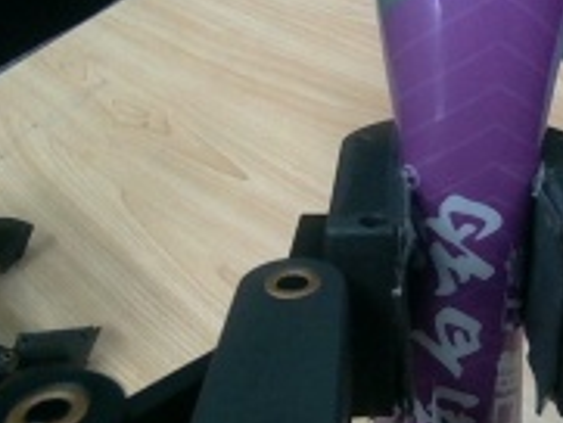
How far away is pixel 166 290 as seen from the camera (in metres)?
0.378

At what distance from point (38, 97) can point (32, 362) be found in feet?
0.819

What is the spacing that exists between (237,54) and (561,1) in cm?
44.1

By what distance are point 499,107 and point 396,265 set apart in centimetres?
2.3

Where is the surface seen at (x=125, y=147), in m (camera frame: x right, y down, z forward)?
(-0.099, -0.043, 0.459)

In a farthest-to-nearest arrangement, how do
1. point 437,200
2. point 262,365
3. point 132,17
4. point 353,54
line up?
point 132,17 > point 353,54 > point 437,200 > point 262,365

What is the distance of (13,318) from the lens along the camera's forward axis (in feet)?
1.274

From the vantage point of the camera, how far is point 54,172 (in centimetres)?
45.6

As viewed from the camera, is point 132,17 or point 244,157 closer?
point 244,157

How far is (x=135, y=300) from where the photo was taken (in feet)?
1.242

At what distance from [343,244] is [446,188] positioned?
1.7 centimetres

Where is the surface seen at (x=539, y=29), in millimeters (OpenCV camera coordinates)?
(30, -21, 75)

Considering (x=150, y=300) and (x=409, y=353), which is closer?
(x=409, y=353)

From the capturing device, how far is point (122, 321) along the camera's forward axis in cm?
37.2

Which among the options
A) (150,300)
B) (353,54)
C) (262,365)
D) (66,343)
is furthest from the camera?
(353,54)

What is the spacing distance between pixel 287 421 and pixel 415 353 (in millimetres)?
39

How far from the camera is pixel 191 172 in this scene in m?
0.431

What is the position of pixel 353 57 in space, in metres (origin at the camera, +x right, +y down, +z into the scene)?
(0.052, -0.110, 0.475)

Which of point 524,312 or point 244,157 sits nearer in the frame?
point 524,312

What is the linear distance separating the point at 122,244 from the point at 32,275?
50mm

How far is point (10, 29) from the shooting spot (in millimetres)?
1087

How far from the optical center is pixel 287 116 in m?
0.448

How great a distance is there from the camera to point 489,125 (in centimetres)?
7.9
